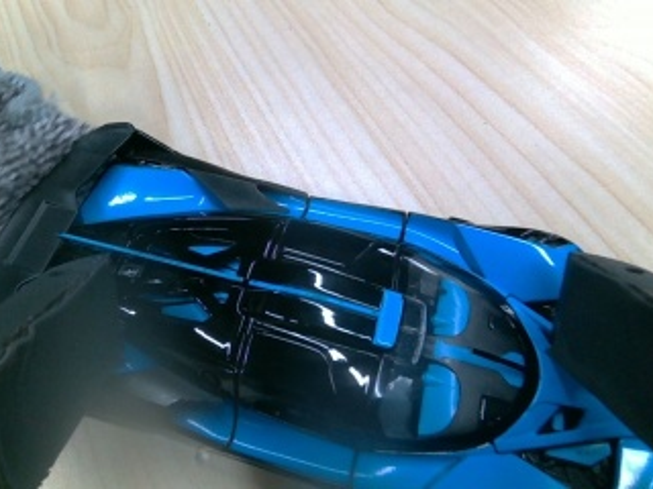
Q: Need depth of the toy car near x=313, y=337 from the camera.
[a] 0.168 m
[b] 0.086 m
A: b
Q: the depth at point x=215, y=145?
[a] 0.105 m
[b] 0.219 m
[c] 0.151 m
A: c
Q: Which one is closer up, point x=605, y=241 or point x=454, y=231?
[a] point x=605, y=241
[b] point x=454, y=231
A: b
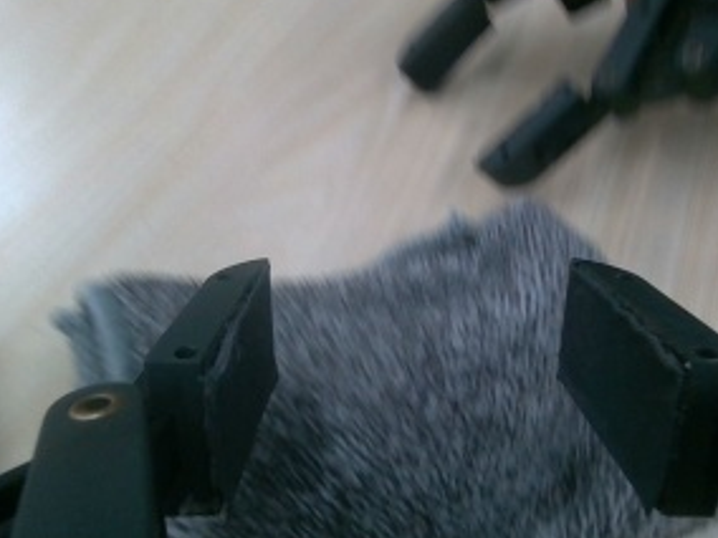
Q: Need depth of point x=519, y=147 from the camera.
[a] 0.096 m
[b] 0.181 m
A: b
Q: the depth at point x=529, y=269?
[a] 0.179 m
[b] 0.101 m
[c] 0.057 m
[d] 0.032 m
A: a
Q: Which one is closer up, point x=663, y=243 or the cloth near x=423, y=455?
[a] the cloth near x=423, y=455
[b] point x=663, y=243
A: a
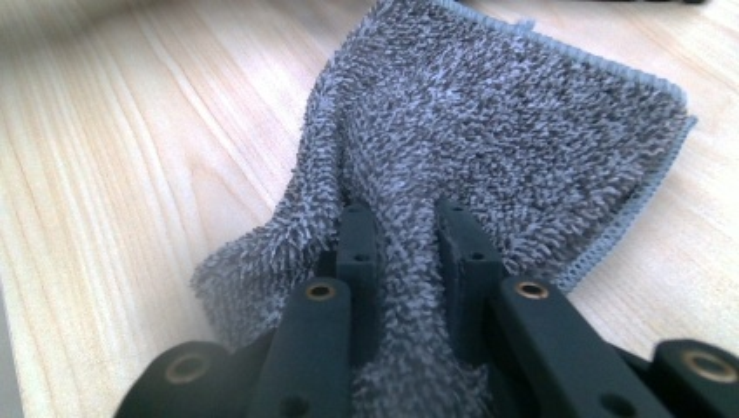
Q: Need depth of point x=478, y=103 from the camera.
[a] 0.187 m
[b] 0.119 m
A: b
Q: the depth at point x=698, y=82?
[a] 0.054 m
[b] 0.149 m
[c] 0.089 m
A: b
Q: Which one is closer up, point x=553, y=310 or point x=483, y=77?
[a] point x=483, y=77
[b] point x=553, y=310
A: b
